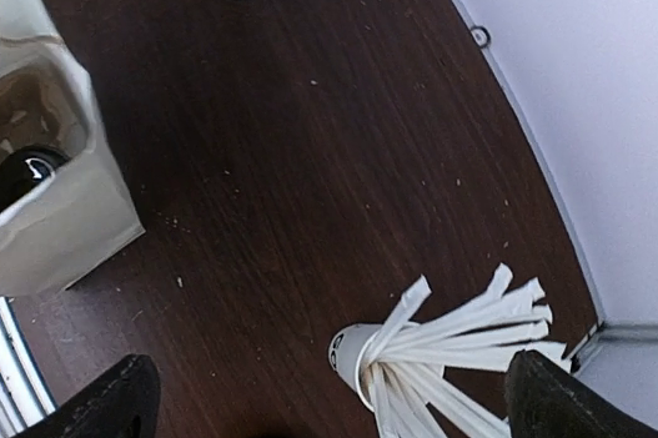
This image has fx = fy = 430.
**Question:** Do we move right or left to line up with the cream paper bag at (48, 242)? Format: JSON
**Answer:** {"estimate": "left"}

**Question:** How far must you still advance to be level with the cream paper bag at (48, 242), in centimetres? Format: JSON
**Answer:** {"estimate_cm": 9.8}

